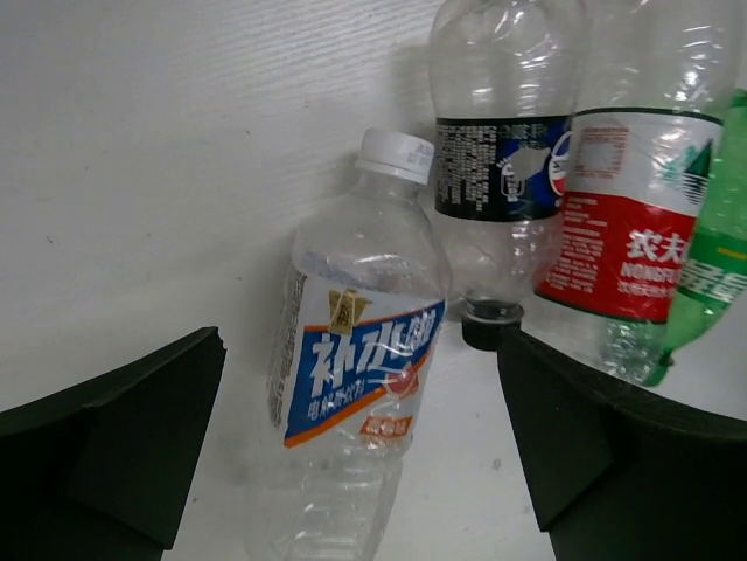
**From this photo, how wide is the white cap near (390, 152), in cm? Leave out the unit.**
1.6

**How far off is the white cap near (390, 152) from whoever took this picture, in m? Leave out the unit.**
0.175

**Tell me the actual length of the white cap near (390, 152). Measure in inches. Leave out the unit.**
1.1

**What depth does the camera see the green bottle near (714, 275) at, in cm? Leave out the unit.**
22.0

